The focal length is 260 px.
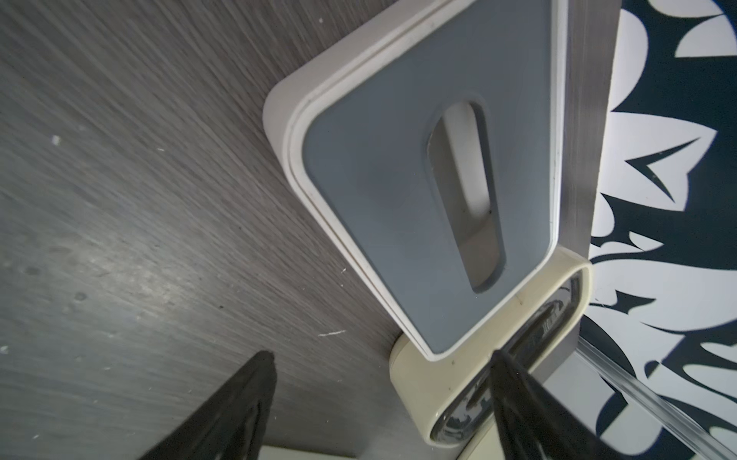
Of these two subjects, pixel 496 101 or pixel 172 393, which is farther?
pixel 172 393

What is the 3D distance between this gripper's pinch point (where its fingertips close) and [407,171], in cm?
6.9

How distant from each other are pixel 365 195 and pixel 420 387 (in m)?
0.18

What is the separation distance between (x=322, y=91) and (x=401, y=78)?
0.086 feet

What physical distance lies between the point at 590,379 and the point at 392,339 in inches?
29.90

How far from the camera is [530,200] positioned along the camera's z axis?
0.14 metres

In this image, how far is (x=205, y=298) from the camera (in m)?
0.14

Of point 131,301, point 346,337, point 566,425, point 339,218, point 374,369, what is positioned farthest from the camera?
point 374,369

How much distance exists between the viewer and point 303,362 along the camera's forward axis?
0.20 metres

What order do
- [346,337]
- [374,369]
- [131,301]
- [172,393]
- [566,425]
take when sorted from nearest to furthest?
[566,425]
[131,301]
[172,393]
[346,337]
[374,369]

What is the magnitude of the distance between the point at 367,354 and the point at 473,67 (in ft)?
0.72

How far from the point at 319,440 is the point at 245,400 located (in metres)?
0.24

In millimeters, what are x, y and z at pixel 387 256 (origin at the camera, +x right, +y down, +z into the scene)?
(5, 13, 105)

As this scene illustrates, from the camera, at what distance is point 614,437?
0.60 m

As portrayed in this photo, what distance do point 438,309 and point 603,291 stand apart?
57.6cm

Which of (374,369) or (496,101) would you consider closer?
(496,101)

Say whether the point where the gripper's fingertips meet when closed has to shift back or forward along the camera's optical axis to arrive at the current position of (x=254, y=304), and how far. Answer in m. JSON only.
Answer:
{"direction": "forward", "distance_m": 0.059}

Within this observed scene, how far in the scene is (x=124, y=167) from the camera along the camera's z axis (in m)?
0.10

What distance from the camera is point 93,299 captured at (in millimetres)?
115

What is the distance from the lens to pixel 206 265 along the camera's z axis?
0.431 feet

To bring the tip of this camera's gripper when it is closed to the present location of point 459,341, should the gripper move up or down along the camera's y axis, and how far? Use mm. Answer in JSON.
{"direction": "down", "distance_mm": 23}

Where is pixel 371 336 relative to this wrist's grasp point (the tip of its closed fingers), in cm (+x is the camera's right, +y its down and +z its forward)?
(-0.3, 4.3, 12.7)

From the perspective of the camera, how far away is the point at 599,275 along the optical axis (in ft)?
1.62

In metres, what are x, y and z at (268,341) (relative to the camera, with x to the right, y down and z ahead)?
(-0.071, 0.075, 0.171)

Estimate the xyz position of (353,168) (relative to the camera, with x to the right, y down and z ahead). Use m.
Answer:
(-0.007, -0.017, 0.086)

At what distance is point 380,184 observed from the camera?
0.09 meters

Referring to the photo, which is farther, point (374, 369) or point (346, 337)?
point (374, 369)
